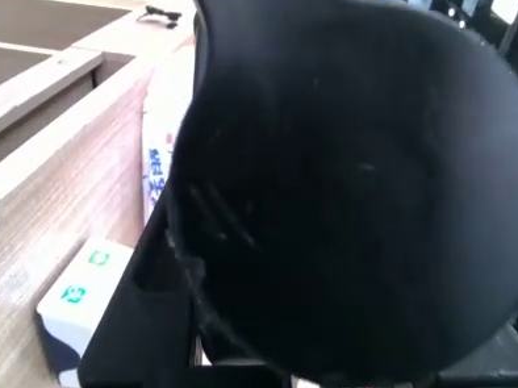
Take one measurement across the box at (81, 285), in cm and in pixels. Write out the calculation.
Real span ≈ 11.9 cm
Opposite edges: (50, 368), (100, 239)
Apparent span = √((100 − 50)² + (368 − 239)²) = 138 px
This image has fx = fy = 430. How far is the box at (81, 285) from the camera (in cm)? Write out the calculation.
Distance from the camera = focal length × real span ÷ apparent span = 430 × 11.9 ÷ 138 = 37.1 cm
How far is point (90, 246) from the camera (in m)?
0.41
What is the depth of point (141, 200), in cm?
56.2
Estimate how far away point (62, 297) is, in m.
0.36
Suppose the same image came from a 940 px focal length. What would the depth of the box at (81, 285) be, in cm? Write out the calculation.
Distance from the camera = focal length × real span ÷ apparent span = 940 × 11.9 ÷ 138 = 81.1 cm
